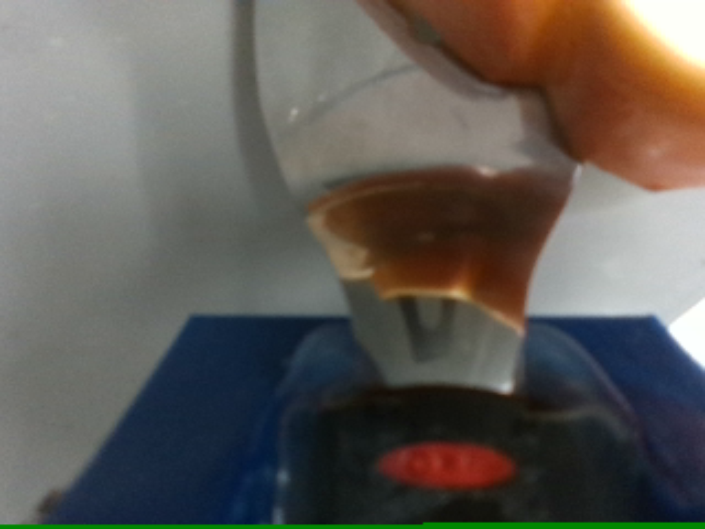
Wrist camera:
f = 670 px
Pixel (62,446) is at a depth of 323 mm.
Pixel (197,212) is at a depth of 304 mm.
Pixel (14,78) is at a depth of 291 mm.
